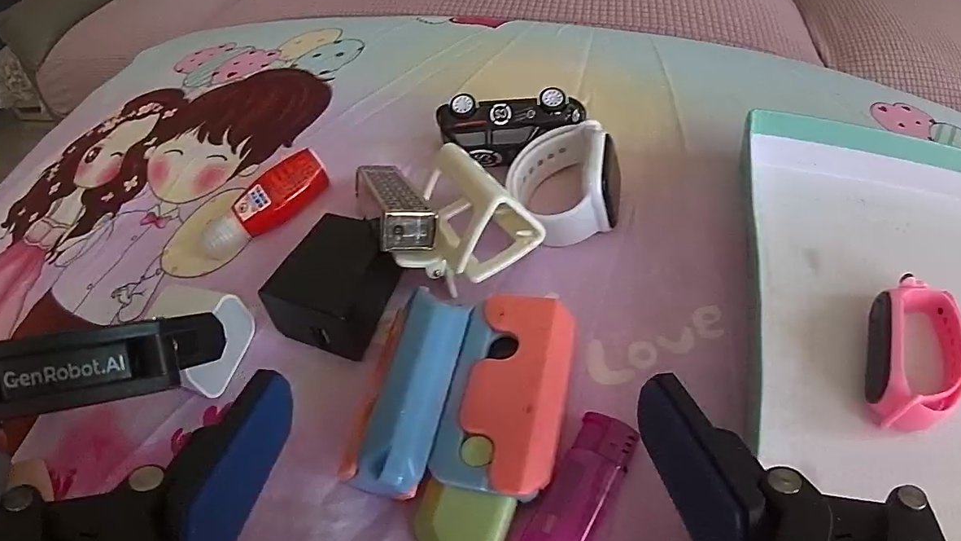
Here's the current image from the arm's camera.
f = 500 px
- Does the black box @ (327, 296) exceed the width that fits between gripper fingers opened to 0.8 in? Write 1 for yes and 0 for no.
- 1
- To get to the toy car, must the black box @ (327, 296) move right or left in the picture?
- Right
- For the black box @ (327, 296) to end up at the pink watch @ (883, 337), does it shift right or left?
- Right
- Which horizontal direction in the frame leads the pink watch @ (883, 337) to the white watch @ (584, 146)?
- Left
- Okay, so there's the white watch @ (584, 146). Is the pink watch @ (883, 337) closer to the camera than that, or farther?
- Closer
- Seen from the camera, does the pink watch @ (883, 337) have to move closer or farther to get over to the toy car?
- Farther
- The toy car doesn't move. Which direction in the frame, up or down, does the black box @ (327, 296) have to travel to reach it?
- Up
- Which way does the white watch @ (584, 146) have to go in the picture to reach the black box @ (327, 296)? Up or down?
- Down
